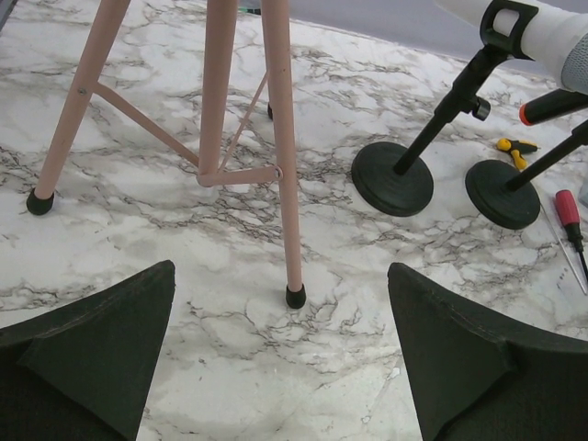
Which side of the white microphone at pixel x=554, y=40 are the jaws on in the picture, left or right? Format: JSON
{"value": "left"}
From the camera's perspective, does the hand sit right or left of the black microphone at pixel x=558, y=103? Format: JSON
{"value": "left"}
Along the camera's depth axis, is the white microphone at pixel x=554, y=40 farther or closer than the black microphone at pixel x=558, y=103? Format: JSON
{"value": "closer"}
